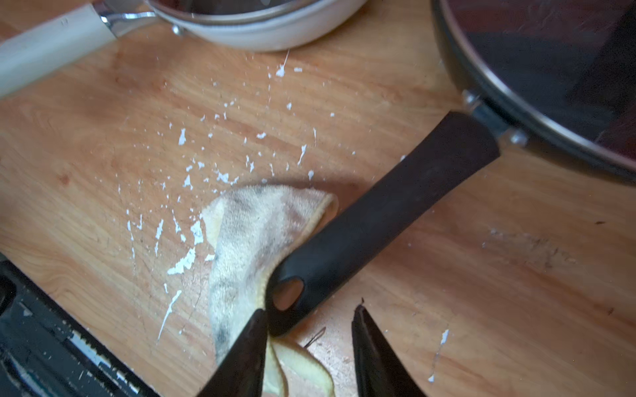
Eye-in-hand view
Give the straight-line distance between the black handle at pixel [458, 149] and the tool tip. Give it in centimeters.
11.2
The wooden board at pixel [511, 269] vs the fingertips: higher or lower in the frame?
higher
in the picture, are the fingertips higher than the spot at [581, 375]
yes
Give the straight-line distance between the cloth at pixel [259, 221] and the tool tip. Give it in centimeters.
11.2
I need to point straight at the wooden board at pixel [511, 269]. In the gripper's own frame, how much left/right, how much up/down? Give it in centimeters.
right by 16.9 / down by 5.1
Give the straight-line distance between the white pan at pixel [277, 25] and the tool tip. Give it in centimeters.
20.8
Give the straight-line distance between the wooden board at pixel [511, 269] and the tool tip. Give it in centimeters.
19.4
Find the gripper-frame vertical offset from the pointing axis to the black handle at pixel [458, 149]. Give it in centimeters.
up by 5.3
